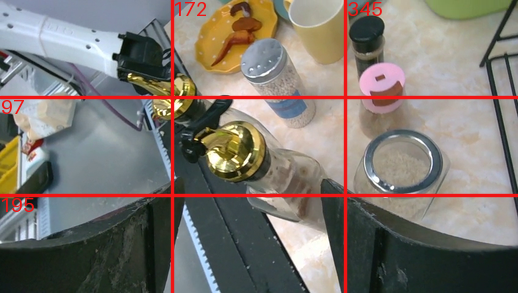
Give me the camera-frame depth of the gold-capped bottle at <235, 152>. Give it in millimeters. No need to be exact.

140 millimeters

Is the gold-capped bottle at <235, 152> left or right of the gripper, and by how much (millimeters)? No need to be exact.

9 millimeters left

